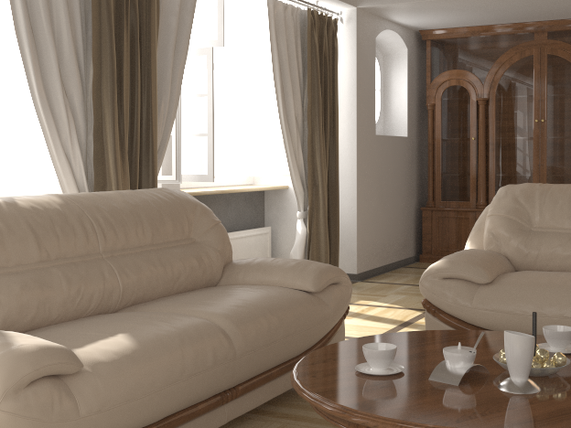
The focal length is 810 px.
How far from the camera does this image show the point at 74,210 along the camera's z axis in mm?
3208

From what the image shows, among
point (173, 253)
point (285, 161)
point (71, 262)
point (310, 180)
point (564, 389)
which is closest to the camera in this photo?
point (564, 389)

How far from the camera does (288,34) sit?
6.09m

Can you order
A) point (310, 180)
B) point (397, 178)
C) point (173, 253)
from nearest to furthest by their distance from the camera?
1. point (173, 253)
2. point (310, 180)
3. point (397, 178)

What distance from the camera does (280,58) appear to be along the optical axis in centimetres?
601

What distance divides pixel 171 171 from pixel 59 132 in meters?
1.42

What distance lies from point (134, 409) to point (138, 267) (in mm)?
945

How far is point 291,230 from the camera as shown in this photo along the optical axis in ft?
23.4

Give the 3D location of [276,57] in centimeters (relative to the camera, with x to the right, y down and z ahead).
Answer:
(-6, -115, 589)

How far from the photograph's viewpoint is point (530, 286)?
3.69 m

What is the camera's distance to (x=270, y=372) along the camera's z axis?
321cm

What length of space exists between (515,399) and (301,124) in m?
4.30

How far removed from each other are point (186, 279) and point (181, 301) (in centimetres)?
31

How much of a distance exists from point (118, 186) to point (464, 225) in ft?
14.6

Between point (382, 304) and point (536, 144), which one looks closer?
point (382, 304)

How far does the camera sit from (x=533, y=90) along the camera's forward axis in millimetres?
7445

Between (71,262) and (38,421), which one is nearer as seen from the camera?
(38,421)

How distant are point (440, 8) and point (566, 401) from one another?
513 centimetres

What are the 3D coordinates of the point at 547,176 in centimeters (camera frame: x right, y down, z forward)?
(244, -34, 743)

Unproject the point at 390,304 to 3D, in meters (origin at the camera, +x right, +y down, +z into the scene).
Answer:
(0.74, 0.64, 5.74)

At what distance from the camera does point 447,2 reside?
6.46 metres

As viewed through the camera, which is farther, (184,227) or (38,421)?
(184,227)

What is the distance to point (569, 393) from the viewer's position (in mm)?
2214
